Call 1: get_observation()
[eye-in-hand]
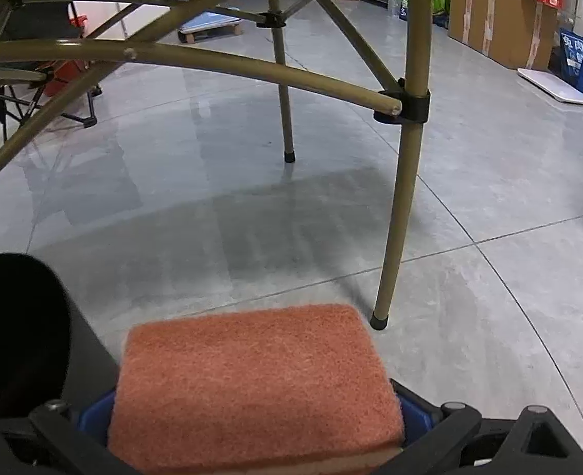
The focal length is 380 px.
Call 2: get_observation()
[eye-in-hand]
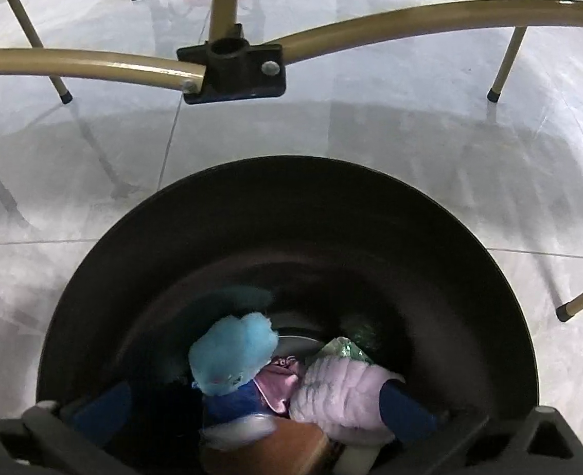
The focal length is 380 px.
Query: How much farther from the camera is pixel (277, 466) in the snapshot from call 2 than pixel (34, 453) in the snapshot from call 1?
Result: 20.6 centimeters
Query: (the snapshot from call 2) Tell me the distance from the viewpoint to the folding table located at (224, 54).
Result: 15.8 centimeters
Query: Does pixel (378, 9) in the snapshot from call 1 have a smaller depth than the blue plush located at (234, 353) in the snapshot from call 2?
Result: no
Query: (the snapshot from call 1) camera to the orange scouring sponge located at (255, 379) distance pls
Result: 11.3 centimeters
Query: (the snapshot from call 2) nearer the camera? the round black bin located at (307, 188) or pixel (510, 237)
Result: the round black bin located at (307, 188)
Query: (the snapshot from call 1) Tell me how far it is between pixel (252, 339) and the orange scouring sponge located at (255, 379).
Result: 1.8 centimeters
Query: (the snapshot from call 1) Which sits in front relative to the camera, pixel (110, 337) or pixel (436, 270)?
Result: pixel (110, 337)
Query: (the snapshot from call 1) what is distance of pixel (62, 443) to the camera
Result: 6.0 centimeters
